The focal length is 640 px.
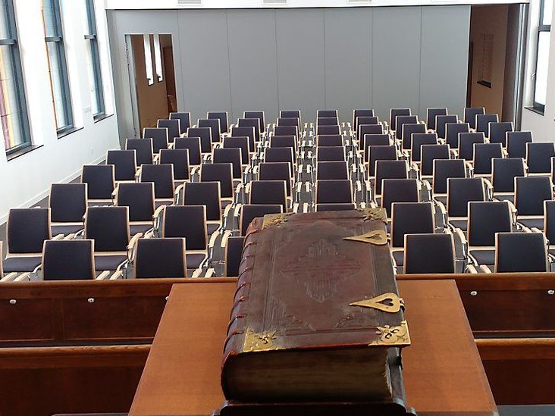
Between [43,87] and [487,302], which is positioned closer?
[487,302]

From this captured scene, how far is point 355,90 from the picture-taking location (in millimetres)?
14555

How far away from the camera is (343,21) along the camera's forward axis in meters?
14.1

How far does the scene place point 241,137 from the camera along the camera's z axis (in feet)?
32.2

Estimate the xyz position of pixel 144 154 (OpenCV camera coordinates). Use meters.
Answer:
(-2.02, -0.82, 9.81)

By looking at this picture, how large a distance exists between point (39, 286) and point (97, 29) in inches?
424

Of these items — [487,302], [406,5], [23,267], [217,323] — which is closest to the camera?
[217,323]

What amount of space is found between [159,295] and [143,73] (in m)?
13.4

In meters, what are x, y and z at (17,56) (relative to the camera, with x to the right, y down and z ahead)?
(-4.06, -2.37, 10.16)

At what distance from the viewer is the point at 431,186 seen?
317 inches

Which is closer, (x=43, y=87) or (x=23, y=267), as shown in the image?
(x=23, y=267)

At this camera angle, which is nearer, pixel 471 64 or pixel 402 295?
pixel 402 295

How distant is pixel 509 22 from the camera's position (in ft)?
47.3

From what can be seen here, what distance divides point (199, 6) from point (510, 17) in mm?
6929

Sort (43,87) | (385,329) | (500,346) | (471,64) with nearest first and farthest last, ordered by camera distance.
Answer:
(385,329) < (500,346) < (43,87) < (471,64)

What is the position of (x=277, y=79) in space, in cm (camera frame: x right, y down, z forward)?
(-1, -290, 1454)

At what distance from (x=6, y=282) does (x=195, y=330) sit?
265cm

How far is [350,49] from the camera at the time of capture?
14309 mm

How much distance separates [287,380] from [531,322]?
298 centimetres

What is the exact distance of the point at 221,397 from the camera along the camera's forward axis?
1.52 meters

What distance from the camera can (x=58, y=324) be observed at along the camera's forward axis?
401 centimetres

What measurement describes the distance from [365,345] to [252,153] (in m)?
9.33

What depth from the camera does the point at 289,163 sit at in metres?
8.29
